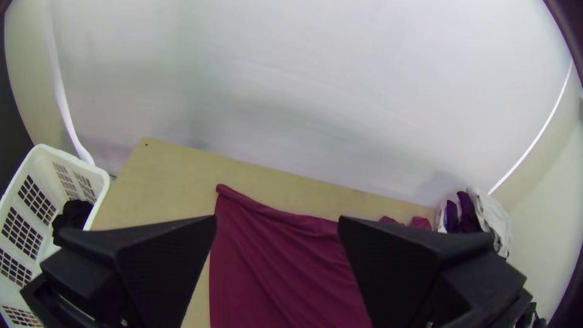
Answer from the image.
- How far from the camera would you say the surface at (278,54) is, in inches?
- About 15.6in.
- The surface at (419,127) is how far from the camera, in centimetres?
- About 49.9cm.
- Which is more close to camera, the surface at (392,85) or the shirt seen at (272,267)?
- The shirt seen at (272,267).
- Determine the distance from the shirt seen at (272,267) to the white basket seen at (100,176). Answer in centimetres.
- About 44.0cm.
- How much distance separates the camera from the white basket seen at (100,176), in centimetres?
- About 36.5cm.
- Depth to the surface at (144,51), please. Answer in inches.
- About 14.2in.
